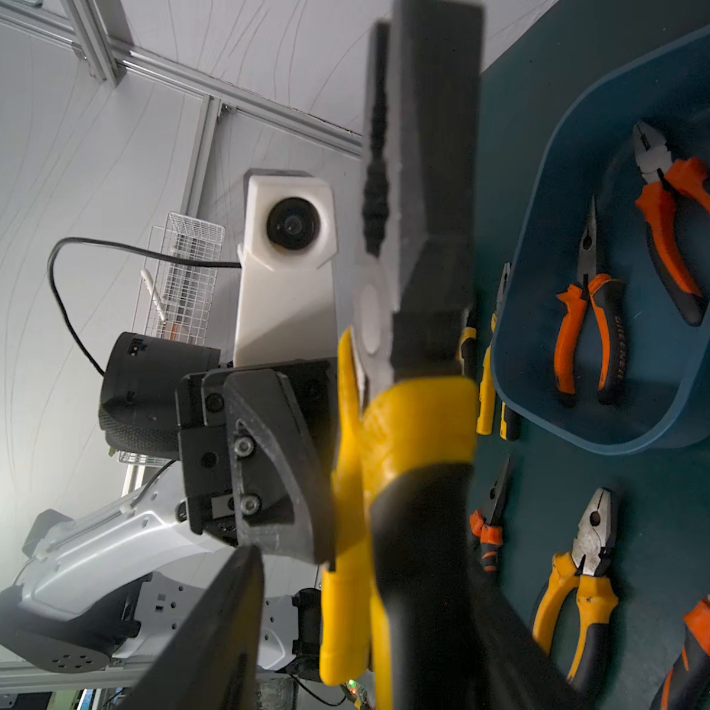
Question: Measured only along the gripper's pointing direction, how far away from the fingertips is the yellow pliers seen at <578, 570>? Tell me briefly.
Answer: Looks like 13.4 centimetres.

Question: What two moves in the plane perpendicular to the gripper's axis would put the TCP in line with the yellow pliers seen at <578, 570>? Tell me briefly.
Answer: Move 17.5 centimetres right and 18.4 centimetres down.

